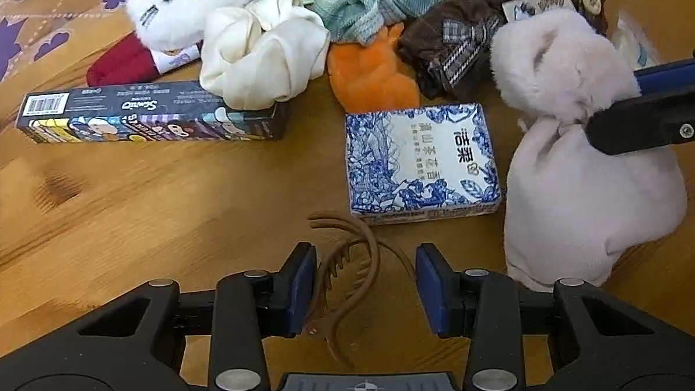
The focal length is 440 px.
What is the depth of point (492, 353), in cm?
6.9
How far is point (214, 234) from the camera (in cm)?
19.1
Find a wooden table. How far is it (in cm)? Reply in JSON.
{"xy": [135, 188], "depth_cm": 20.0}
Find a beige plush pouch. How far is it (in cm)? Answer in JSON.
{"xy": [577, 140], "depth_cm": 15.5}
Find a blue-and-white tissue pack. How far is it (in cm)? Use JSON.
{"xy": [421, 164], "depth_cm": 17.8}
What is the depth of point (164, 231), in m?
0.191
